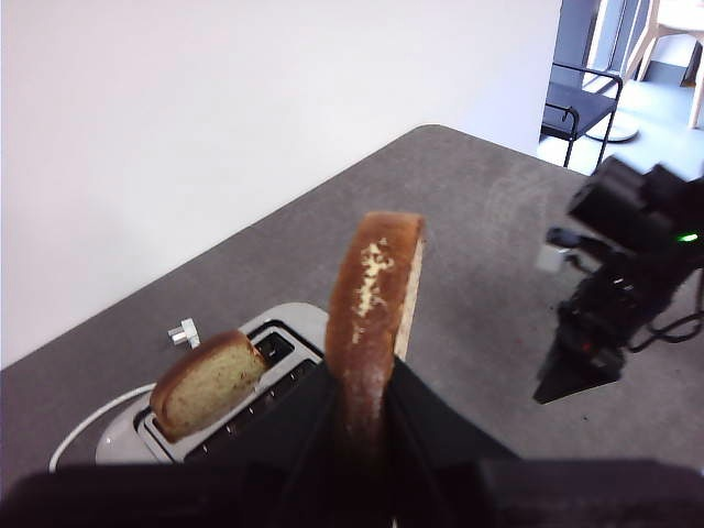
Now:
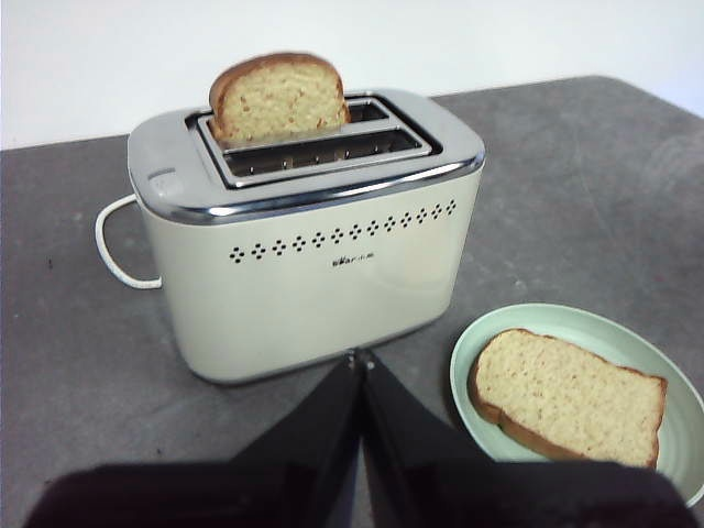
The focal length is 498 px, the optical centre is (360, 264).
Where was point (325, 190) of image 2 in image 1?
hidden
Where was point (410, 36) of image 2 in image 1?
[260, 165]
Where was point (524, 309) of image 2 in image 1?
hidden
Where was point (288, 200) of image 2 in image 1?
hidden
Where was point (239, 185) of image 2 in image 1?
hidden
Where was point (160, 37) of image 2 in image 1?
[34, 265]
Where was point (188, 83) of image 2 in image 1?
[73, 286]
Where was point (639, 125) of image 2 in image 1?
[467, 177]
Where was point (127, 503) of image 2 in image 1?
on the gripper
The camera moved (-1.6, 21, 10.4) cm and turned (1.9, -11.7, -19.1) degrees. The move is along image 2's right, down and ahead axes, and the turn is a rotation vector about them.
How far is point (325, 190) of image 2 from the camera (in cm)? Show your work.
Same point in image 1: hidden, so can't triangulate
Depth ≈ 31.7 cm
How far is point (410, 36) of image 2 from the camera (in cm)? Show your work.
Same point in image 1: (260, 165)
Lens distortion: small
With the camera's turn undone = (260, 165) rotated by (-1.9, 11.7, 19.1) degrees = (396, 173)
Disparity in y = 173 − 36 = 137 px
Pixels from centre = 173 − 264 = -91 px
Depth = (focal length × move down − pixels from centre × move ahead) ÷ disparity = (498 × 21 − (-91) × 10.4) ÷ 137 = (10458 − (-946.4)) ÷ 137 = 11404.4 ÷ 137 = 83.2 cm
